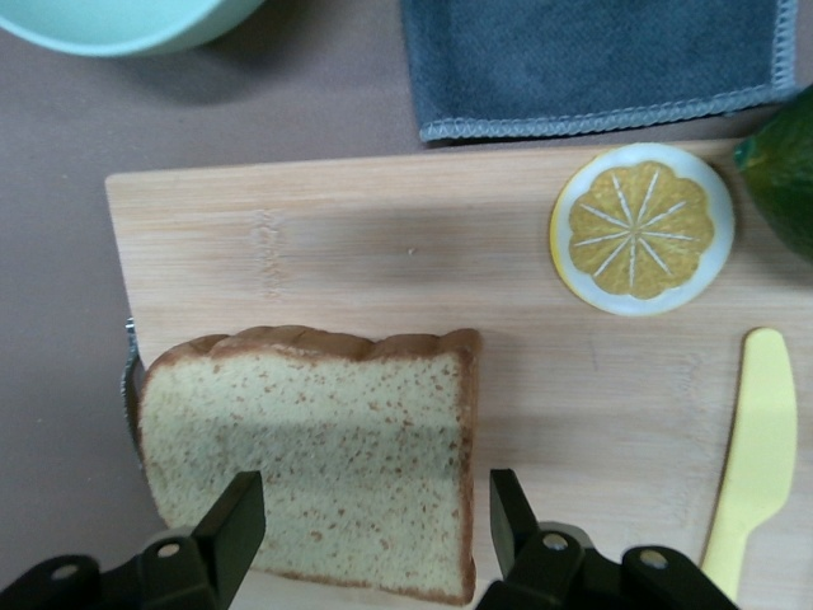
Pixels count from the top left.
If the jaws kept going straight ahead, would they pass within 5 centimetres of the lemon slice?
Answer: Nope.
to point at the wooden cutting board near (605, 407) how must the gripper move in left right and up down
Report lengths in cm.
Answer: Move 8.5 centimetres to the right and 1.9 centimetres up to align with the wooden cutting board.
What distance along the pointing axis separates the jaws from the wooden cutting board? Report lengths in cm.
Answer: Still 2.4 centimetres.
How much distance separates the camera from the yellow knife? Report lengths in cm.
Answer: The yellow knife sits about 18.2 centimetres away.
